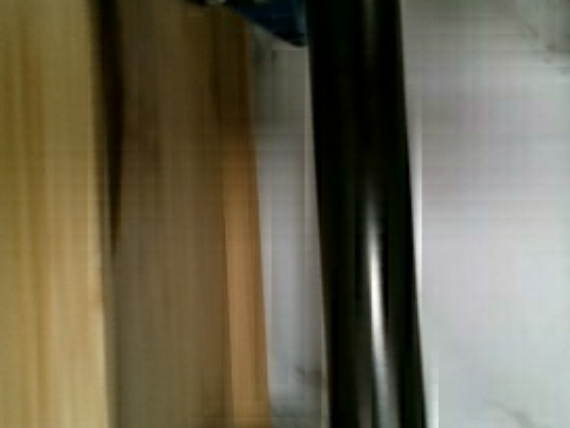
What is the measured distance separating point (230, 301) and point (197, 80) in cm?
6.8

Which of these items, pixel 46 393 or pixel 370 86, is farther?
pixel 370 86

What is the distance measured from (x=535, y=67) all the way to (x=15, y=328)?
0.182 m

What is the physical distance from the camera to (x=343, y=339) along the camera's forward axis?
13.6 centimetres

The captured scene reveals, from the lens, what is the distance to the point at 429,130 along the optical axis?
0.727 ft

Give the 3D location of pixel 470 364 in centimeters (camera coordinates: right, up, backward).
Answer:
(6.4, -5.2, -21.7)

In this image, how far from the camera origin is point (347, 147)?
136mm

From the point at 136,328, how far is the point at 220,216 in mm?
74

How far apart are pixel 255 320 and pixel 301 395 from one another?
0.033 metres

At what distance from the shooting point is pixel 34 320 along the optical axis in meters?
0.103

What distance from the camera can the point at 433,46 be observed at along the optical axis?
222mm

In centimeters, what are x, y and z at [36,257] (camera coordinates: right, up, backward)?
(-3.8, -0.7, -10.3)

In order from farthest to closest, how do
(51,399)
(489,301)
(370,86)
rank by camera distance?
(489,301), (370,86), (51,399)

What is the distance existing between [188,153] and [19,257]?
7.2 centimetres

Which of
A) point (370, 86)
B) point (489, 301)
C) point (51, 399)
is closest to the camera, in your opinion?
point (51, 399)

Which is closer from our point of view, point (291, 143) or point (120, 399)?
point (120, 399)

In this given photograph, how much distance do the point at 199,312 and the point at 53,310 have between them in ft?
0.236

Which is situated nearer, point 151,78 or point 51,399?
point 51,399

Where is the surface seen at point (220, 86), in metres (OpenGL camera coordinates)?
(-0.020, 0.039, -0.201)

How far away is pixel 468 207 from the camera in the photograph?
21.8 cm

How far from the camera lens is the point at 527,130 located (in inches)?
8.47

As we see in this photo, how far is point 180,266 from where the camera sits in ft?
0.523

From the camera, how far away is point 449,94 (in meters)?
0.221
